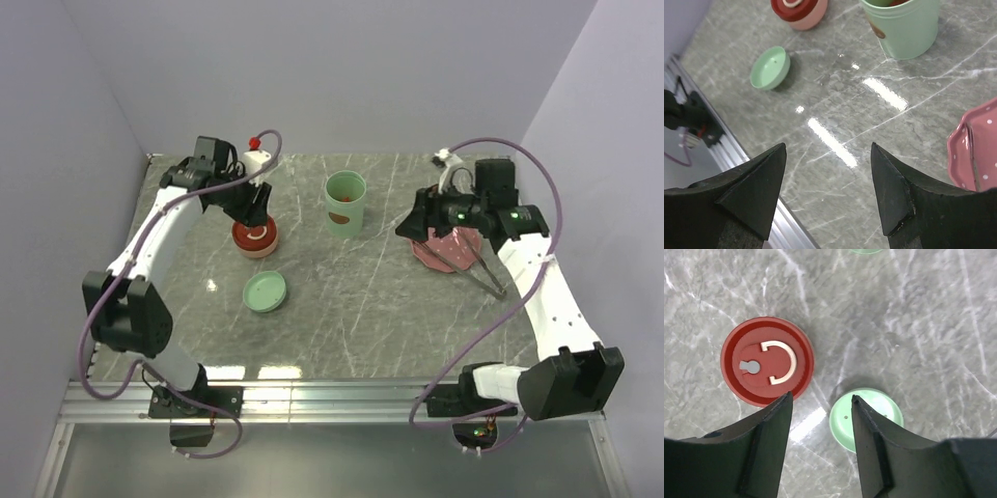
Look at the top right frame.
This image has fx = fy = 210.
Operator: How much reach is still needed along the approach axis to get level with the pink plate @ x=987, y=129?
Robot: 11.2 centimeters from the fingertips.
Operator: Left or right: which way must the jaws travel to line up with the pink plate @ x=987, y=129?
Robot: Hmm, right.
